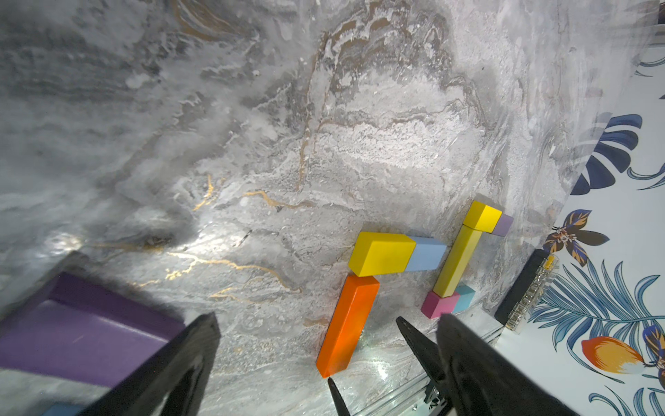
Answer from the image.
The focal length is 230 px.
The purple block seen at (x=79, y=334) — how much sideways and how much up or down to line up? Answer in a sentence. -> Pointing the fingers straight at the purple block seen at (x=79, y=334) calls for a shift of 99 millimeters left and 0 millimeters down.
How far past the fingertips, in the pointing direction, is the small magenta block seen at (x=437, y=305)? Answer in a sentence. -> Only counting the approach direction, the small magenta block seen at (x=437, y=305) is forward of the fingertip plane by 139 millimeters.
Robot self-check: advance 100 millimeters in gripper direction; still short of the small light blue block seen at (x=430, y=249)? Answer yes or no. -> yes
Is the arm lined up on the orange block seen at (x=354, y=304), give or take 40 millimeters? Answer yes or no. -> no
